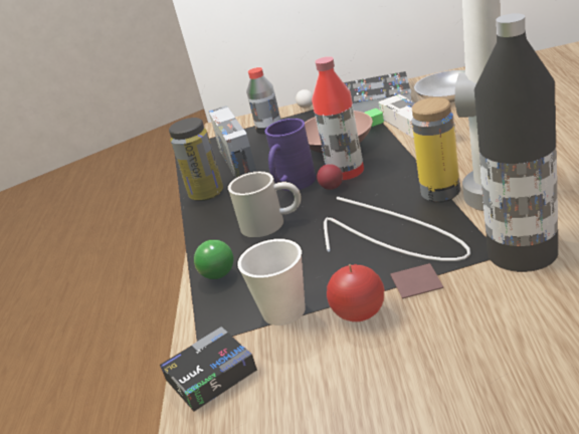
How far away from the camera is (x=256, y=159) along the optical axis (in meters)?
1.317

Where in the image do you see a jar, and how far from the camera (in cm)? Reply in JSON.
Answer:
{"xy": [196, 159], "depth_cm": 116.7}

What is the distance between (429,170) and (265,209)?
253 mm

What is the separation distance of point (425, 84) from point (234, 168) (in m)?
0.461

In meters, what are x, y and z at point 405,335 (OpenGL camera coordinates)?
(0.137, -0.139, -0.813)

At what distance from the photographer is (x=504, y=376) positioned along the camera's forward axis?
72.7 centimetres

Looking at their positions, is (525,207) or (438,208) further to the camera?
(438,208)

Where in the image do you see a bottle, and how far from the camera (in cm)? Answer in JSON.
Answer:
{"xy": [261, 100], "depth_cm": 137.5}

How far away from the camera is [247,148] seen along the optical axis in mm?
1216

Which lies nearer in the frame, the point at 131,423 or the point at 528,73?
the point at 528,73

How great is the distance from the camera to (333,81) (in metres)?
1.097

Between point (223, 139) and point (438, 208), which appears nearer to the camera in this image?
point (438, 208)

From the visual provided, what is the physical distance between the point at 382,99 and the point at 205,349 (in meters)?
0.736

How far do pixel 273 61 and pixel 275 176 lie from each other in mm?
556

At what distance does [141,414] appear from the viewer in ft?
6.928

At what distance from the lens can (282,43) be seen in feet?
5.186

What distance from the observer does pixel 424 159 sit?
1009 millimetres

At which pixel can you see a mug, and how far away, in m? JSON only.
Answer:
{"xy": [290, 154], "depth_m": 1.140}

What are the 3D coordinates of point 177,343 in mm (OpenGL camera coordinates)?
(-145, -163, -890)

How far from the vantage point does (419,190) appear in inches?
42.84
